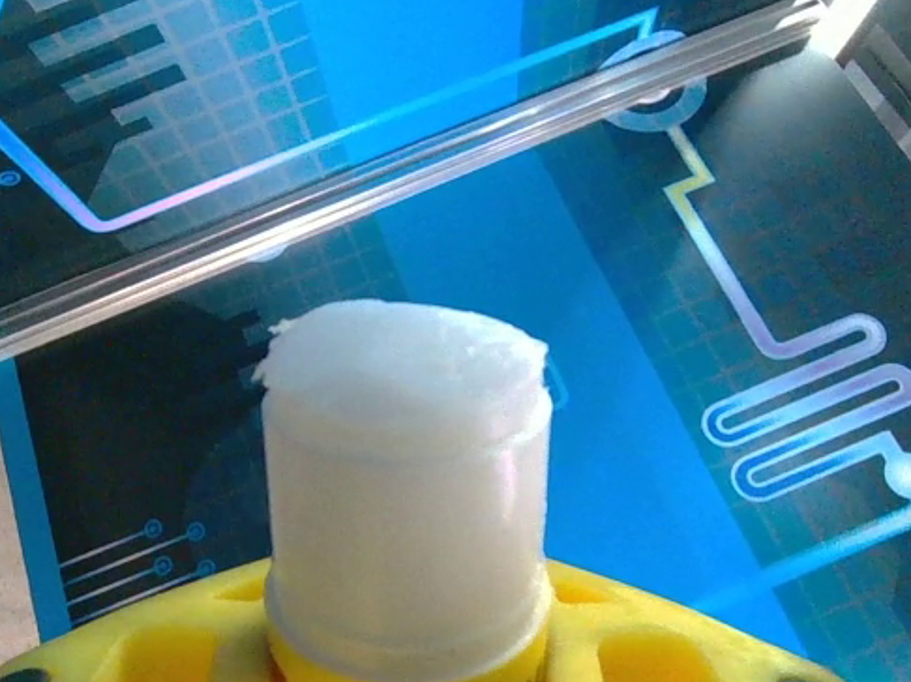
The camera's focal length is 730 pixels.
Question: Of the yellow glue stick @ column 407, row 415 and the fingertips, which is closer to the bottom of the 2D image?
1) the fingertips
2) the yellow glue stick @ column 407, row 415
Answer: 1) the fingertips

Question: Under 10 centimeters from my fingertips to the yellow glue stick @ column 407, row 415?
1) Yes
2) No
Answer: 1) Yes

